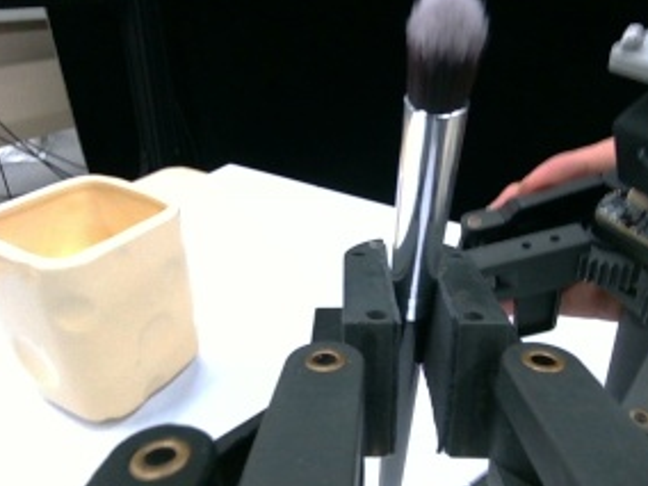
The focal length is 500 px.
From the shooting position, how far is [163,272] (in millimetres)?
271

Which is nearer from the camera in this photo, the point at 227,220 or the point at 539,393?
the point at 539,393

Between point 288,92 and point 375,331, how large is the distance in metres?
1.10

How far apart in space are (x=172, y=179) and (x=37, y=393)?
31.7 cm

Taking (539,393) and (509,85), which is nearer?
(539,393)

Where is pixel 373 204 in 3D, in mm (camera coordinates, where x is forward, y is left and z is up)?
(527, -53, 41)

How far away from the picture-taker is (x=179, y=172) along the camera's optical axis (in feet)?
1.96

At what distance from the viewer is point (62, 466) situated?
0.864ft

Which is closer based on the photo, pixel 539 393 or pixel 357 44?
pixel 539 393

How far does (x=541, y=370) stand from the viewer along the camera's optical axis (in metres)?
0.07

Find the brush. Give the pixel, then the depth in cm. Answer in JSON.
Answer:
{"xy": [423, 192], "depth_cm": 8.0}

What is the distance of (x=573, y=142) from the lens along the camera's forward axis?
0.81 meters

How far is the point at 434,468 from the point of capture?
0.26m

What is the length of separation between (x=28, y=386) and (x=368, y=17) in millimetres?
846

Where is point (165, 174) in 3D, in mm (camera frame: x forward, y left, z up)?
(593, 183, 80)

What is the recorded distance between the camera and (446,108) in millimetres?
70

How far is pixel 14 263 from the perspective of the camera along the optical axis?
0.23m

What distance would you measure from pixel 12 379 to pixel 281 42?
3.015 ft
